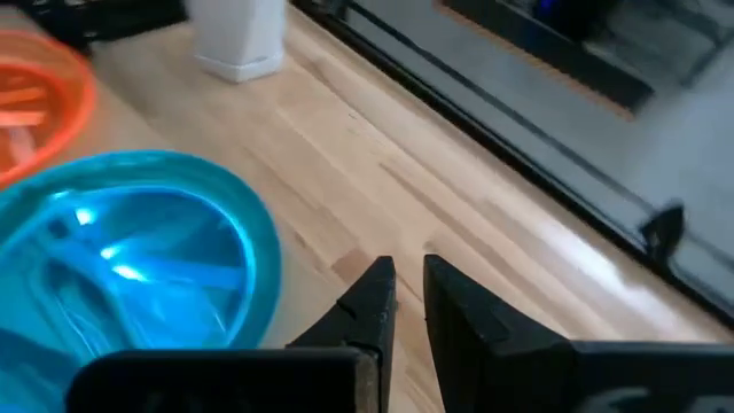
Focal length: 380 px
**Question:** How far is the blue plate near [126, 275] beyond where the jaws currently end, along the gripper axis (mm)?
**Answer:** 68 millimeters.

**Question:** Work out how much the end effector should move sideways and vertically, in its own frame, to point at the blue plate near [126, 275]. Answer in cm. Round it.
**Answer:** Left 14 centimeters, down 4 centimeters.

